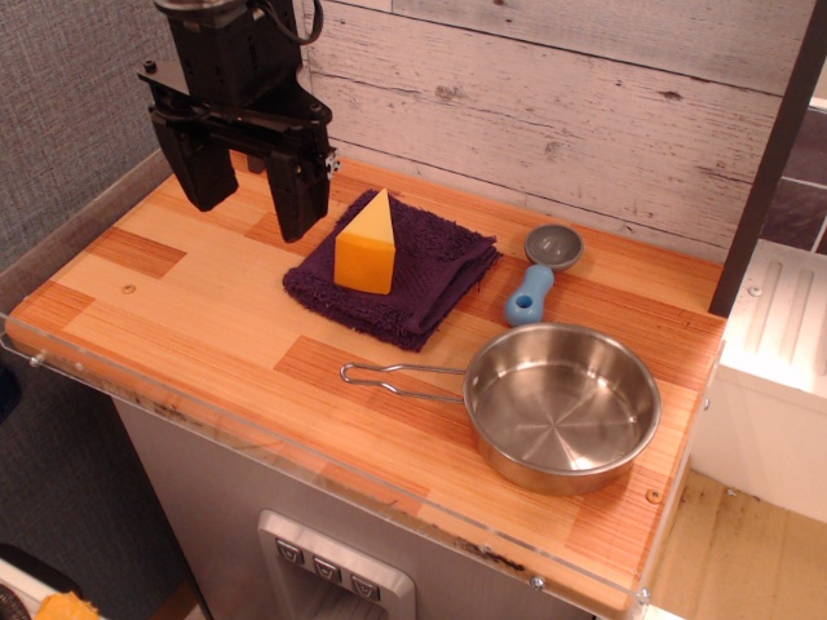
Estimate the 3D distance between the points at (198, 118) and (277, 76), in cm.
4.5
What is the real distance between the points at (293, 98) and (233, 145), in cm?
4.1
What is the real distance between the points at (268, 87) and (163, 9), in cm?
5.4
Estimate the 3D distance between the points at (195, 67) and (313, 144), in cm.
5.6
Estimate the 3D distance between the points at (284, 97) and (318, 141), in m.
0.02
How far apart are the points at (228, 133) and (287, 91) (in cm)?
3.6
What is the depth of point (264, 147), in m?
0.34
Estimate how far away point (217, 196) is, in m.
0.39
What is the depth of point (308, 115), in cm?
31.5
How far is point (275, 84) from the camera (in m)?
0.34
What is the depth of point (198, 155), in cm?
37.2
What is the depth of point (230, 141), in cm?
34.9
